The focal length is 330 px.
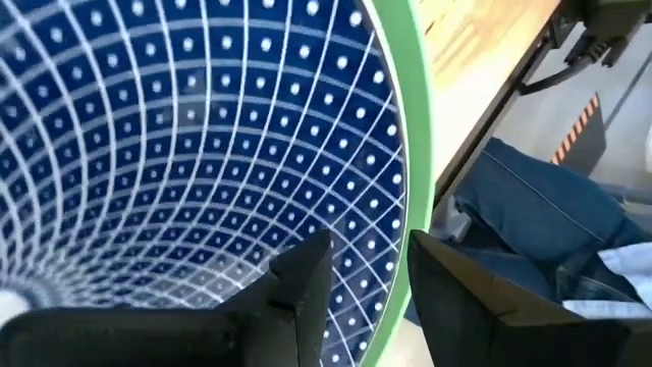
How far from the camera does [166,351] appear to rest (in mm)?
36

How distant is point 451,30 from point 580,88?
1.935 metres

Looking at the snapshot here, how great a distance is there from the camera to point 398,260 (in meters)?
0.144

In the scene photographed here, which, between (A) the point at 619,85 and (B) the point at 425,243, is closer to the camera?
(B) the point at 425,243

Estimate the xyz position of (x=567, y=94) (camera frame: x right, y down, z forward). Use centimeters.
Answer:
(115.7, -44.9, 157.9)

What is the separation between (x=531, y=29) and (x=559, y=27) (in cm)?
2.0

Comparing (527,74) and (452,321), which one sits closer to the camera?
(452,321)

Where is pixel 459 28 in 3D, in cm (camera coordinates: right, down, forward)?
(6.7, -8.2, 16.8)

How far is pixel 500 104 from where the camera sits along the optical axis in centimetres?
20.5

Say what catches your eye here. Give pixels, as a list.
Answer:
- dark blue plate [183,143]
- green plate [406,128]

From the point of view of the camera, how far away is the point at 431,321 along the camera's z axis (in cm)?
8.2

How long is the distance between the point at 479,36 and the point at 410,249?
5.62 inches

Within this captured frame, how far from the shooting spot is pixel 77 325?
35 mm

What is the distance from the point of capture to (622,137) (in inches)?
83.39

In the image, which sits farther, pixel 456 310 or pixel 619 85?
pixel 619 85

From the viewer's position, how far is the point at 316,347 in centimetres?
8.3

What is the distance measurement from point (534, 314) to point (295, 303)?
41mm

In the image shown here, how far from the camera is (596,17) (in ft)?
0.629
